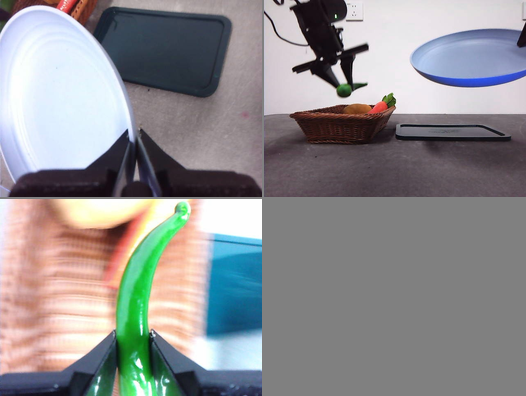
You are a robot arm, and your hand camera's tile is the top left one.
In the real world, the longest dimension of the tray at [163, 46] is about 28 centimetres.
Between the tray at [163, 46] and the plate at [61, 94], the nearer to the camera turns out to be the plate.
